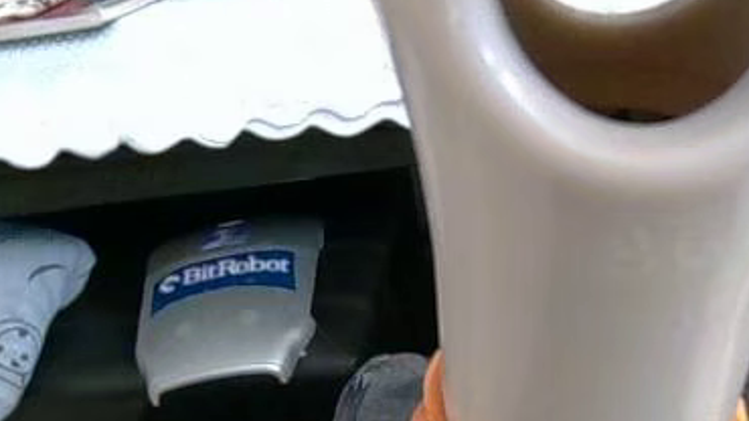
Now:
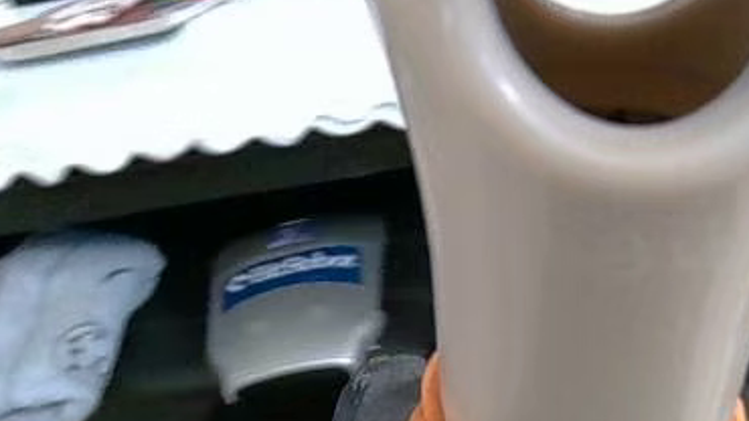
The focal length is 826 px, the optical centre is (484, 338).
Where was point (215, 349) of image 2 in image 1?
[143, 351]
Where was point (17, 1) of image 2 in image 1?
out of view
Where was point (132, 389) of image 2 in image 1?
[55, 389]
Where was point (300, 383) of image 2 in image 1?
[228, 388]
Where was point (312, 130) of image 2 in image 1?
[245, 133]
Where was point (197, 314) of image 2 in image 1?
[130, 314]
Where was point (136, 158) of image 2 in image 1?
[64, 155]
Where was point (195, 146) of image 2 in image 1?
[125, 145]
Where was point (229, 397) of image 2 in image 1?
[155, 400]
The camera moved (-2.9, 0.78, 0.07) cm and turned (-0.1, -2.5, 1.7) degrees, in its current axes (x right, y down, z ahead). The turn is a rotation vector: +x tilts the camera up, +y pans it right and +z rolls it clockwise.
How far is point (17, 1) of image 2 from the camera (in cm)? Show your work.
Match in image 1: out of view, so can't triangulate
Depth by eye ≈ 89.5 cm
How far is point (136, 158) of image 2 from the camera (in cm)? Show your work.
Match in image 1: (64, 155)
Lens distortion: small
Without the rotation = (64, 155) rotated by (0.1, 2.5, -1.7) degrees = (103, 169)
Disparity in x = 103 - 136 = -33 px
Pixels from centre = 103 - 484 = -381 px
Depth = (focal length * move right - pixels from centre * move ahead) / disparity = (826 * (-2.9) - (-381) * 0.07) / (-33) = (-2395.4 - (-26.67)) / (-33) = -2368.73 / (-33) = 71.8 cm
